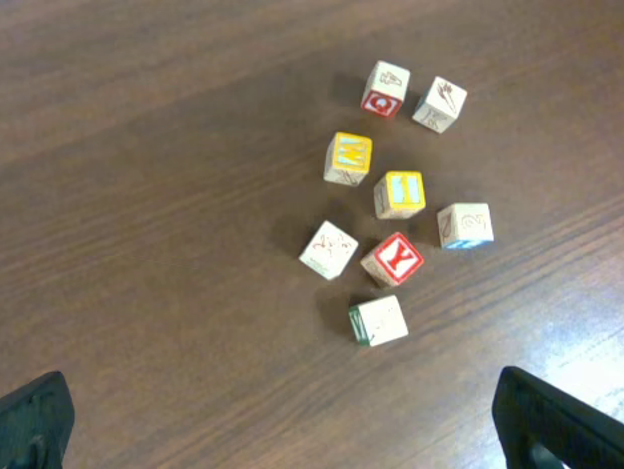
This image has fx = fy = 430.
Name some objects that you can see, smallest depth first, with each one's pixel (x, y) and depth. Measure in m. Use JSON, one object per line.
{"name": "wooden alphabet block", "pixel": [374, 323], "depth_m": 0.315}
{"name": "wooden alphabet block", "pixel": [330, 249], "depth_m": 0.324}
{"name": "wooden alphabet block", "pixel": [391, 263], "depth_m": 0.329}
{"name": "wooden alphabet block", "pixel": [398, 195], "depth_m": 0.344}
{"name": "wooden alphabet block", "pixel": [347, 156], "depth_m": 0.346}
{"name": "wooden alphabet block", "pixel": [462, 225], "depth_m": 0.346}
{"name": "wooden alphabet block", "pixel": [385, 92], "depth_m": 0.366}
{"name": "wooden alphabet block", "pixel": [443, 103], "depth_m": 0.372}

